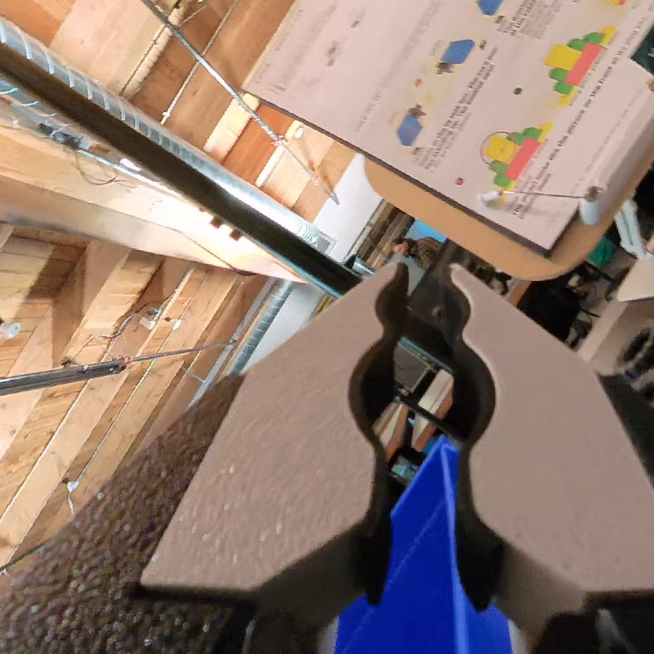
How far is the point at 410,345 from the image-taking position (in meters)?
0.82

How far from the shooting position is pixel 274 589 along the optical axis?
6.6 centimetres

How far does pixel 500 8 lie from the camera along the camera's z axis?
462 millimetres

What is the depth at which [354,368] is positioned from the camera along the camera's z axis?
0.10m

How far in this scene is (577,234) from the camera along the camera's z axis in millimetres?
385

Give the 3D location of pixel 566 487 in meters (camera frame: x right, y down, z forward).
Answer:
(0.033, 0.022, 0.071)

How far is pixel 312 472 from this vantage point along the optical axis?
3.15 inches

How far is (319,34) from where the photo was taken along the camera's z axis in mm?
606

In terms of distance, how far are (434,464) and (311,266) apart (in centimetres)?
52.5

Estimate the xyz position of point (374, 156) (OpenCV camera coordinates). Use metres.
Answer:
(0.050, -0.155, 0.507)

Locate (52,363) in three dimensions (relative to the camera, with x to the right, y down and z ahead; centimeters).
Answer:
(-207.5, 28.5, 492.5)

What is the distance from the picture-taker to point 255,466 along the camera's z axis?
82mm

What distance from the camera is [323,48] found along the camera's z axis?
592 millimetres
